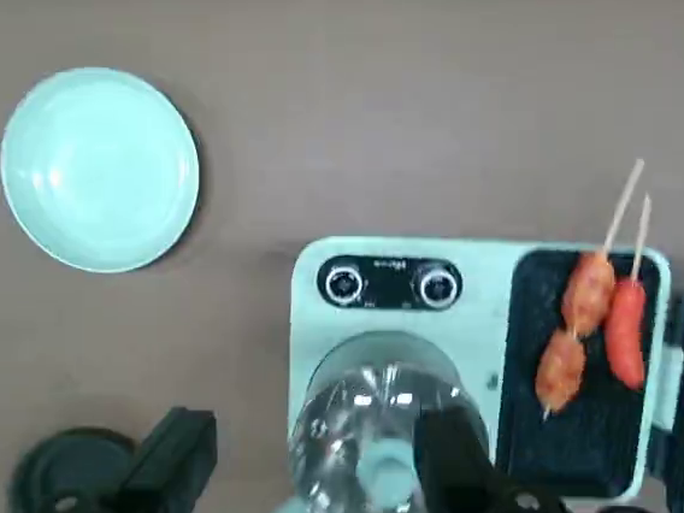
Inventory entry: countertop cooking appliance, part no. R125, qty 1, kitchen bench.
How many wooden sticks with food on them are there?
There are two wooden sticks with food on them.
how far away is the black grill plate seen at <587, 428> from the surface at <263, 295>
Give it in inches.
The distance of the surface at <263, 295> from the black grill plate seen at <587, 428> is about 13.7 in.
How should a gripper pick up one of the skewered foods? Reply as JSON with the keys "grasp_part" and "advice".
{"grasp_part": "bare end of the wooden stick", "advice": "Hold the stick gently and lift slowly so the food is not squashed or knocked off."}
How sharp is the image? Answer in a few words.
Slightly blurry and soft.
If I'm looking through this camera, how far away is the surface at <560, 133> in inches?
Measured from the camera, the surface at <560, 133> is 18.1 in away.
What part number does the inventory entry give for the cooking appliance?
The part number given is R125.
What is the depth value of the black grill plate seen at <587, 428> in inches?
The camera is separated from the black grill plate seen at <587, 428> by 17.4 in.
